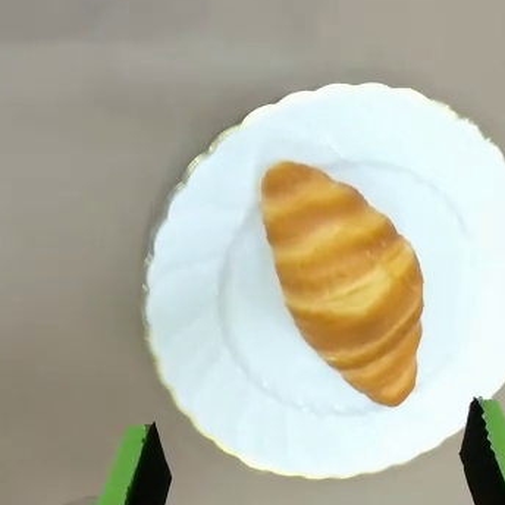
* **range to the croissant at (350, 275) (millimeters):** 239
* **gripper opening for the croissant at (350, 275) (millimeters):** 67
